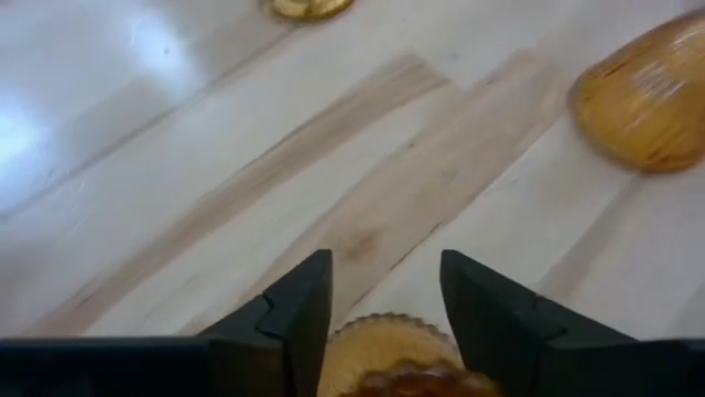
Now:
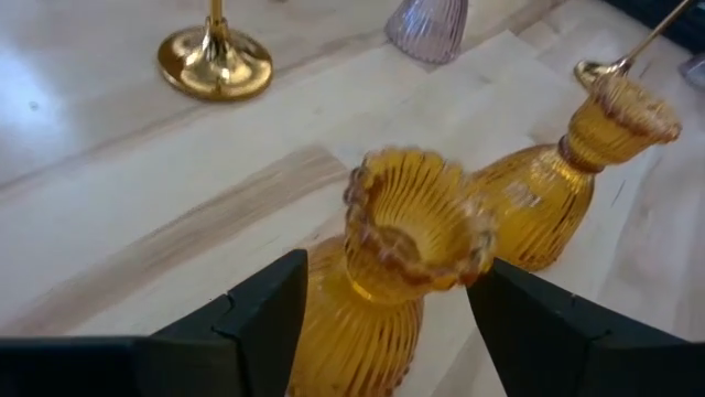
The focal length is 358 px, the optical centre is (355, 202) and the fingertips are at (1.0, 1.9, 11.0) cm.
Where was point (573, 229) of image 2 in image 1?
out of view
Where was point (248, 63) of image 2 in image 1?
out of view
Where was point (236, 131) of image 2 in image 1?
[327, 50]
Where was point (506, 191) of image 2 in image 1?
[634, 80]
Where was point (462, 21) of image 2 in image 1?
out of view
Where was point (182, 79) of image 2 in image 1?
[275, 6]
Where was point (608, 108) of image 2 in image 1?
out of view
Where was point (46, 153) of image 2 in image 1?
[176, 92]
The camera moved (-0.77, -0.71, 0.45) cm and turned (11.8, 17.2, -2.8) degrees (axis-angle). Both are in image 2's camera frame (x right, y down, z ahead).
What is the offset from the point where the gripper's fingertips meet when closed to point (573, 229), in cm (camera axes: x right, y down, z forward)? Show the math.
Same point in image 1: out of view, so can't triangulate
Depth by eye: about 18.7 cm
Right of the camera = (x - centre x) * depth / focal length = (573 - 355) * 18.7 / 358 = 11.4 cm
Down from the camera = (y - centre y) * depth / focal length = (229 - 202) * 18.7 / 358 = 1.4 cm
Offset = (right, down, depth) - fingertips = (11.4, 1.4, 18.7) - (1.0, 1.9, 11.0) = (10.4, -0.5, 7.7) cm
Would closing now pinch that exact spot? no
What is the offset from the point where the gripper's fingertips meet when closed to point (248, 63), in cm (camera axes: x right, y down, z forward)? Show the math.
Same point in image 1: out of view, so can't triangulate
Depth by eye: about 22.3 cm
Right of the camera = (x - centre x) * depth / focal length = (248 - 355) * 22.3 / 358 = -6.7 cm
Down from the camera = (y - centre y) * depth / focal length = (63 - 202) * 22.3 / 358 = -8.7 cm
Offset = (right, down, depth) - fingertips = (-6.7, -8.7, 22.3) - (1.0, 1.9, 11.0) = (-7.7, -10.6, 11.3) cm
Would closing now pinch that exact spot? no
